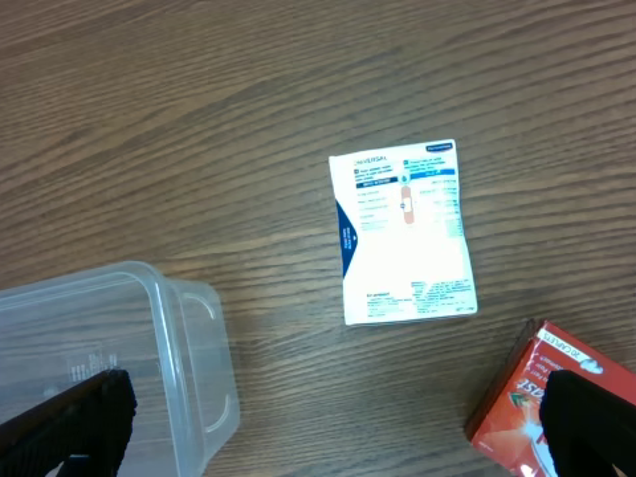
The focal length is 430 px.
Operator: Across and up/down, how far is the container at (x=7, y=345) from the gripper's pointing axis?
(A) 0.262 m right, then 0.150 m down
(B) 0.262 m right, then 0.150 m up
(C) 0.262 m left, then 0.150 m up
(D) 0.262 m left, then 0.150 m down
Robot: (D)
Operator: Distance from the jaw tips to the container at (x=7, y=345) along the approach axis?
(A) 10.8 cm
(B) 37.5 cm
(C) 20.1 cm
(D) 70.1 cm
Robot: (C)
